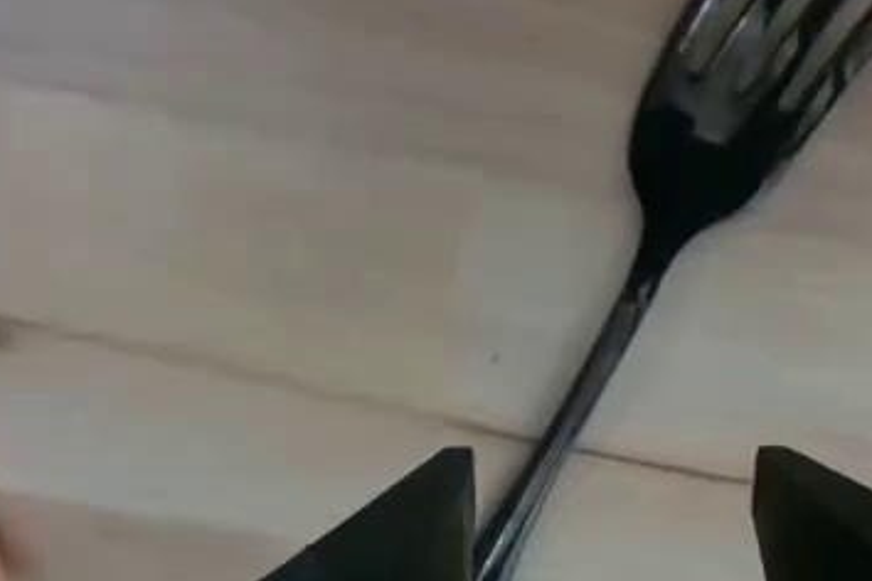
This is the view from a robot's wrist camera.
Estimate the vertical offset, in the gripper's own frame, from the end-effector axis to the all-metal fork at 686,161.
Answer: up: 0.040 m
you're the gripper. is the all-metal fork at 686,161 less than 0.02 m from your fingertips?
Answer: no
